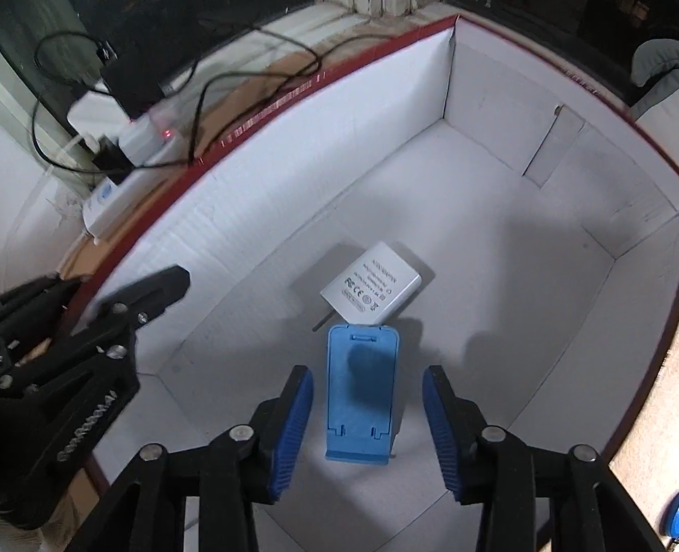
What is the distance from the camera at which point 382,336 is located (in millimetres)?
151

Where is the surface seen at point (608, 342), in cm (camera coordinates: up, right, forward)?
(-3.1, 13.2, 11.0)

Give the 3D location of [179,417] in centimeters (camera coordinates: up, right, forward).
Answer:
(-8.9, -10.6, 17.1)

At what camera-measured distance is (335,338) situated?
15.5 cm

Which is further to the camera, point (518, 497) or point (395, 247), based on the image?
point (395, 247)

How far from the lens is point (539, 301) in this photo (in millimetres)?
171

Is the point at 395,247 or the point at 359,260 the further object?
the point at 395,247

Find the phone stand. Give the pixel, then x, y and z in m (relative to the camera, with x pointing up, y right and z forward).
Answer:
(362, 392), at (-0.058, 0.011, 0.151)

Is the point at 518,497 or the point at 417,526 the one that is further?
the point at 417,526

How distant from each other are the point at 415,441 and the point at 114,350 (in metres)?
0.15

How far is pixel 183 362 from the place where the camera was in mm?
188

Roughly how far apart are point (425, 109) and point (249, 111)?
16.5 centimetres

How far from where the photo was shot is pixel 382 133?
19.2 cm

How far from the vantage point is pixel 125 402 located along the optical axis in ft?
0.27

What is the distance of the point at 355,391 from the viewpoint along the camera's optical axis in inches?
5.97

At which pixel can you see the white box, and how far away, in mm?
(518, 224), 190 mm

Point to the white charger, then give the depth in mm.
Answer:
(372, 290), 164 mm

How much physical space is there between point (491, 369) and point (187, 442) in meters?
0.19

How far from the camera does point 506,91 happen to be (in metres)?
0.16

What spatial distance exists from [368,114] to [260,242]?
9.9 centimetres
